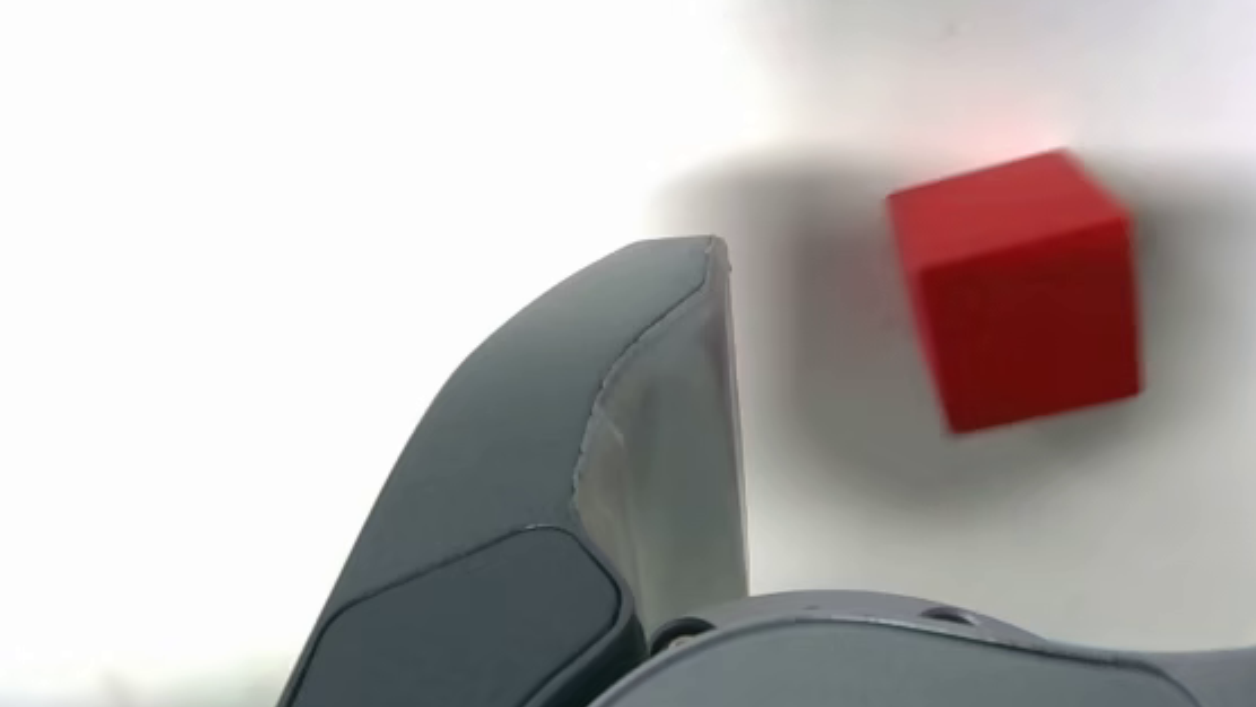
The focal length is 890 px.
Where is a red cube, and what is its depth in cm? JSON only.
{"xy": [1017, 258], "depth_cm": 16.2}
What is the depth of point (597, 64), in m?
0.186
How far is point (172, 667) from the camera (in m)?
0.276
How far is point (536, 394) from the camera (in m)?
0.090
